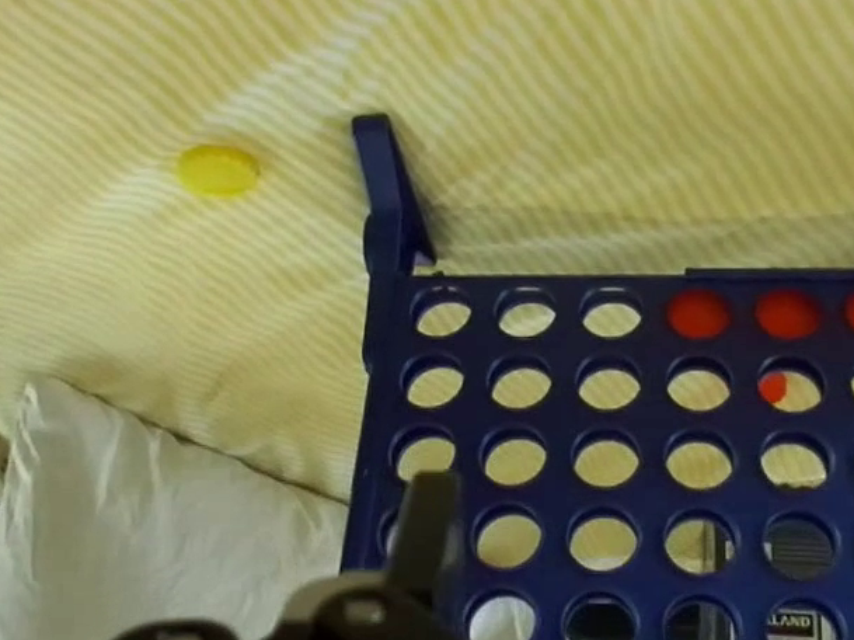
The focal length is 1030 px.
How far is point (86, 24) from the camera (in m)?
0.369
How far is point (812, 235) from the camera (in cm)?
43.9
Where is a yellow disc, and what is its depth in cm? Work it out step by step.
Position in the image: (218, 171)
Edges: (173, 171), (262, 171)
Size in the image = 262 - 173 = 89 px
Physical size ≈ 3.7 cm
Depth = focal length * physical size / size in the image = 1030 * 3.7 / 89 = 42.8 cm
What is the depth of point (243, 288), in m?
0.502
